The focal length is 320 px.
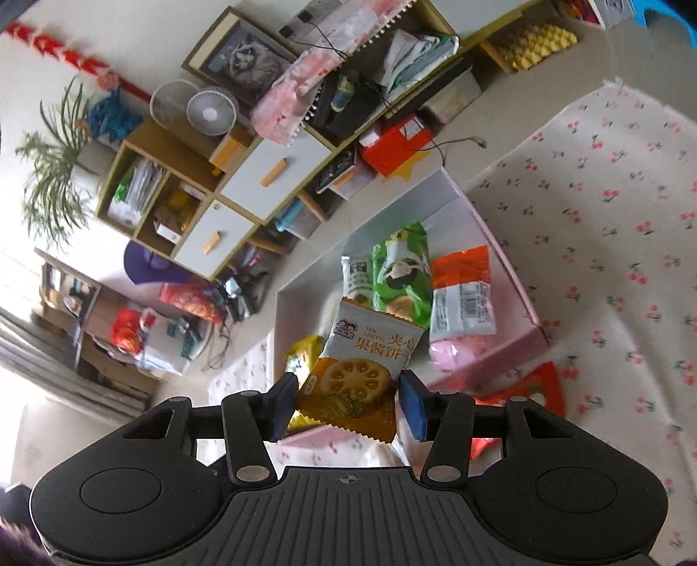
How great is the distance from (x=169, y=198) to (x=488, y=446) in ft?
4.452

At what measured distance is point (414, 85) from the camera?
77.1 cm

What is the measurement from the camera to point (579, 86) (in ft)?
1.905

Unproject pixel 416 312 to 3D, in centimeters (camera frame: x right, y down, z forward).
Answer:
(5.2, 0.9, 25.1)

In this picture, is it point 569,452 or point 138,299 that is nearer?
point 569,452

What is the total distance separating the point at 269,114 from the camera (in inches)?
33.43

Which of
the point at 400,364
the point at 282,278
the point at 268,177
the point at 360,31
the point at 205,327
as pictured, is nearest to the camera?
the point at 400,364

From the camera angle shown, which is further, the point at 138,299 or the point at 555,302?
the point at 138,299

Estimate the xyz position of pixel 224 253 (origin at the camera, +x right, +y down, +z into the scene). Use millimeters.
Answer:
(-493, -185, 1209)

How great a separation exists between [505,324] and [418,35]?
38.50 inches

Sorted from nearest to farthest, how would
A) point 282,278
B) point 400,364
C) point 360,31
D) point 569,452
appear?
point 569,452 < point 400,364 < point 360,31 < point 282,278

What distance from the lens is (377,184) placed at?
105.1cm

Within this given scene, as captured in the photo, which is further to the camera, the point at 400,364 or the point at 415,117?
the point at 415,117

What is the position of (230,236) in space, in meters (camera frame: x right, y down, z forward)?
(-0.446, -0.240, 1.152)

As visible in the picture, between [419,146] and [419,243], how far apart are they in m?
0.815

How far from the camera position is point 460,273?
23.4cm

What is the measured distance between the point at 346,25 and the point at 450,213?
0.801 m

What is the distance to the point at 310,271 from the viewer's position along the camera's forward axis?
37.8 centimetres

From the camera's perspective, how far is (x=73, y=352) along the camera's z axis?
1.582 metres

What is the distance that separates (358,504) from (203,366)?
1.670 m

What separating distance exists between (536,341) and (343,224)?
0.976m

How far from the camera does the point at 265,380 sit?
429mm

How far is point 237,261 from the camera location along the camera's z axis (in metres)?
1.308
